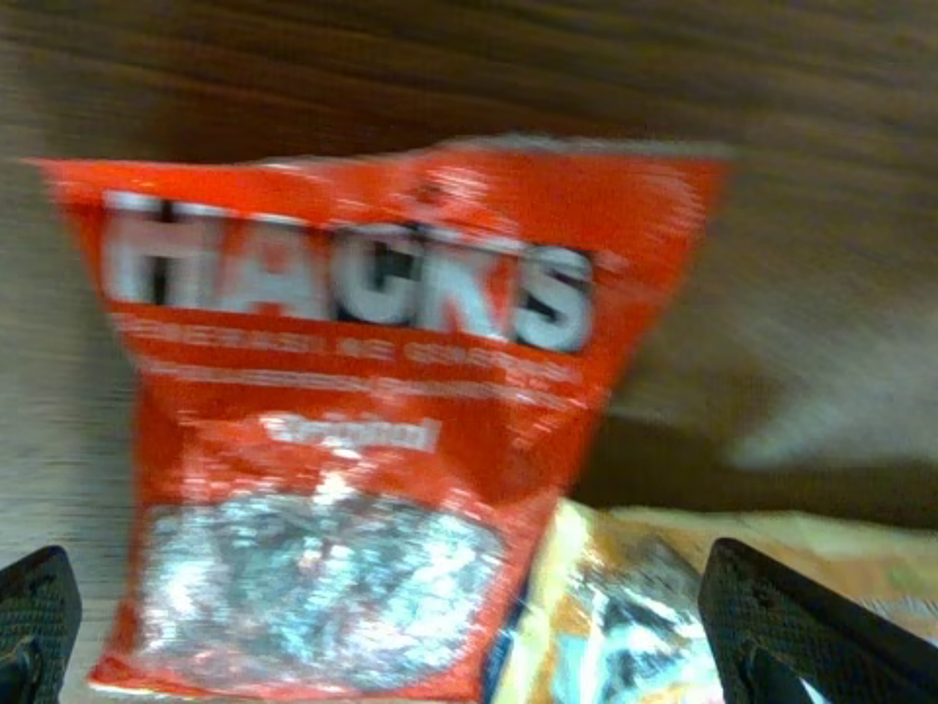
Query: Please estimate how far the glossy red plastic snack bag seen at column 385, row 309 lies ahead of the gripper tips along its pointing axis.
Result: about 0.035 m
Query: In the picture from the camera on the wrist, what's the up/down difference between the glossy red plastic snack bag and the gripper's direction line?
Result: 0.029 m up
